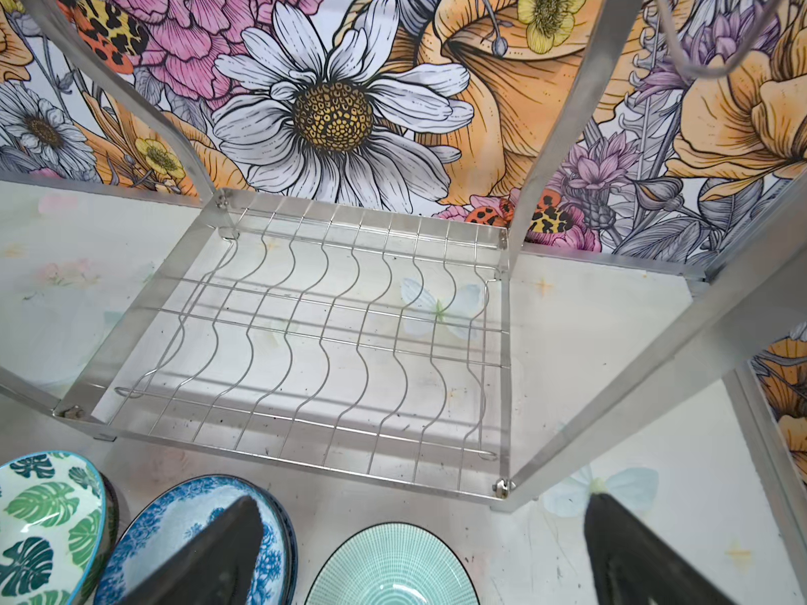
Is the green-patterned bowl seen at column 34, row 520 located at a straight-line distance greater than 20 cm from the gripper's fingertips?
Yes

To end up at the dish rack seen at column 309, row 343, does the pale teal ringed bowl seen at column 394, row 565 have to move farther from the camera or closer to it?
Farther

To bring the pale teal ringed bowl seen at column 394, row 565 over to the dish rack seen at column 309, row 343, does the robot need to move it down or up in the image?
Up

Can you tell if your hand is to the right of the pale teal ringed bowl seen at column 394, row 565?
Yes

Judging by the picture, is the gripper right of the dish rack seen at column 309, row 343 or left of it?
Right

